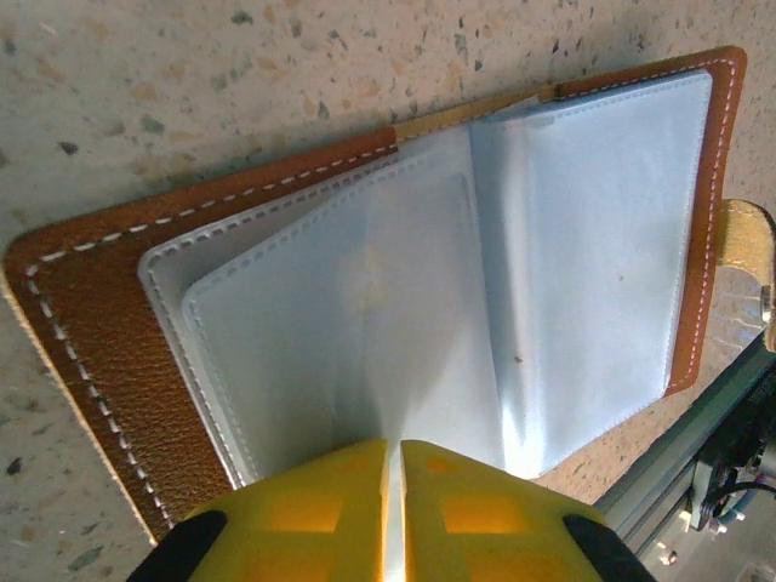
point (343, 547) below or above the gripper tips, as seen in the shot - Below.
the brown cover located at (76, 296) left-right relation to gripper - Left.
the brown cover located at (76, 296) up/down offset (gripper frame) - Up by 4.5 cm.
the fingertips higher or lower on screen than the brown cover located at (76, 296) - Lower.
